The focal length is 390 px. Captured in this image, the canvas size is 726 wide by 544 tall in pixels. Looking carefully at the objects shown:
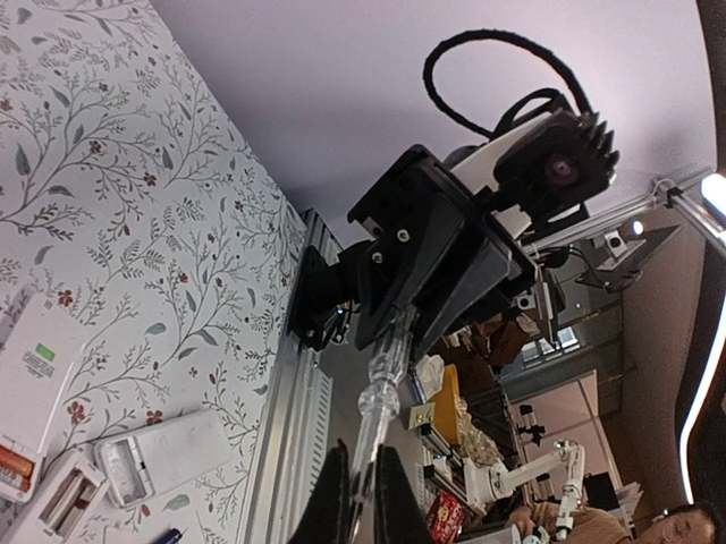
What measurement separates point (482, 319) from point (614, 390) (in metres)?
5.808

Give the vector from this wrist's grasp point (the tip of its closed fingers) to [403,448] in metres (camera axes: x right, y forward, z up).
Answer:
(0.086, 0.614, -0.308)

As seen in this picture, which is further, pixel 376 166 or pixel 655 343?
pixel 655 343

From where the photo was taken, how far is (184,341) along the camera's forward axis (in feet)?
1.127

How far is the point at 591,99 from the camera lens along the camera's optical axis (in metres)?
0.591

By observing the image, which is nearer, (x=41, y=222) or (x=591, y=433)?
(x=41, y=222)

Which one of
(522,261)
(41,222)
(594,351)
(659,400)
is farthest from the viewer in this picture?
(594,351)

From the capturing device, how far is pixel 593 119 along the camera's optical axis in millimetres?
126

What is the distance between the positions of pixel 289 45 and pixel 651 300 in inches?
174.43

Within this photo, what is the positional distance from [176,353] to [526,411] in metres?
3.766

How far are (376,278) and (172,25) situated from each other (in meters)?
0.628

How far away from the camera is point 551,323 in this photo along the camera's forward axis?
74.4 cm

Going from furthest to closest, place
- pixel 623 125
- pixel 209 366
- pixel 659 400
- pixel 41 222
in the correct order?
pixel 659 400, pixel 623 125, pixel 209 366, pixel 41 222

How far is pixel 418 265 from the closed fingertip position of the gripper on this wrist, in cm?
9.0

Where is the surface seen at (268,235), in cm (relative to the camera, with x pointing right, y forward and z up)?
(-13.7, 57.1, 4.7)

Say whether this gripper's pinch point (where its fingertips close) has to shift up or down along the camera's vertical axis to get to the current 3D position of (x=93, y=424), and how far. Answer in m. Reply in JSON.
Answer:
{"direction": "down", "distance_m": 0.064}

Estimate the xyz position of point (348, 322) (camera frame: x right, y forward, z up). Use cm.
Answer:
(-1.9, 69.7, -10.1)

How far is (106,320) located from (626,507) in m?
3.708

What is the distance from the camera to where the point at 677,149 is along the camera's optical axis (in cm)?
62.3

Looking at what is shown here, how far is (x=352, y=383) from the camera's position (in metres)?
0.627

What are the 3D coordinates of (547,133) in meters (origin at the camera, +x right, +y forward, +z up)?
(0.074, 0.134, 0.053)

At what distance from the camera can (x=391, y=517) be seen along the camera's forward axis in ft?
0.205

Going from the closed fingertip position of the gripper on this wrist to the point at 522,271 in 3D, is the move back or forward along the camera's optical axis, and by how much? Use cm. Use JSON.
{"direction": "forward", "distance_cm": 10.8}

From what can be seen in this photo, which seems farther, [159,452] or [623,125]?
[623,125]

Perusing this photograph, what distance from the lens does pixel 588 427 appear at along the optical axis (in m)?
3.084

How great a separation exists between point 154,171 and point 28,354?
0.260m

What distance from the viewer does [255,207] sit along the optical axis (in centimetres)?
56.8
